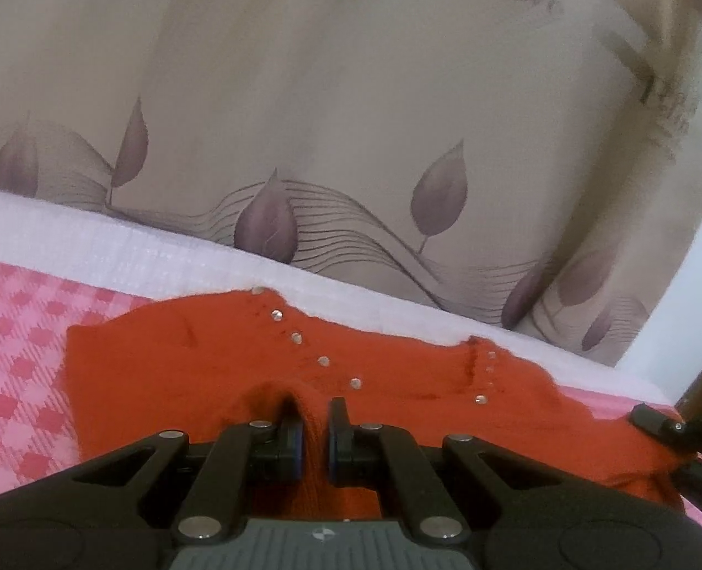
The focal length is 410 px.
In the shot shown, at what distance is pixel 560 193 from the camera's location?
14.41 inches

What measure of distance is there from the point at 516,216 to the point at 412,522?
0.364 m

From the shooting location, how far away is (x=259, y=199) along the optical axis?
0.328m

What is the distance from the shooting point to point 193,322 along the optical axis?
0.745ft

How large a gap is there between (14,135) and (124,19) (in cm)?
14.4

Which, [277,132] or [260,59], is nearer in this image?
[260,59]

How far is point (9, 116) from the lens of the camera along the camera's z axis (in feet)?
0.783

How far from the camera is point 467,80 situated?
0.299m

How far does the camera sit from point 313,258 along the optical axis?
1.197 ft

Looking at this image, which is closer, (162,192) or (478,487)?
(478,487)

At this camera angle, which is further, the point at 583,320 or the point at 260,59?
the point at 583,320

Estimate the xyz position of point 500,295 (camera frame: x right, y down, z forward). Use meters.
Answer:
(0.158, 0.009, 0.417)

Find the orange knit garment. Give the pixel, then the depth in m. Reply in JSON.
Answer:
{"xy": [195, 383], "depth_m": 0.177}

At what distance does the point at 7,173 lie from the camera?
265 mm

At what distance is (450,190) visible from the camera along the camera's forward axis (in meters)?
0.351

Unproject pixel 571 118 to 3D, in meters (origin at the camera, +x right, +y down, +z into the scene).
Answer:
(0.208, -0.158, 0.324)

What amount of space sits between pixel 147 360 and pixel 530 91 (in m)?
0.353

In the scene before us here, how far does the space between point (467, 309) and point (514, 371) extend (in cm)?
10.4
